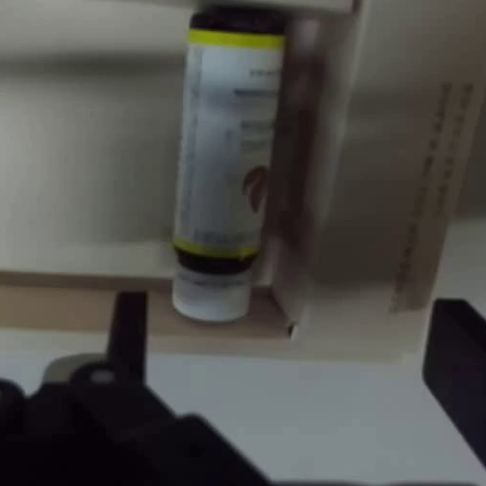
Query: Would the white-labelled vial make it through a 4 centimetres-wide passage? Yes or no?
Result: Yes
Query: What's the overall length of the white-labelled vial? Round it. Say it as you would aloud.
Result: Eight centimetres
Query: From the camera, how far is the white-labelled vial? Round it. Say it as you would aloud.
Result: Sixteen centimetres
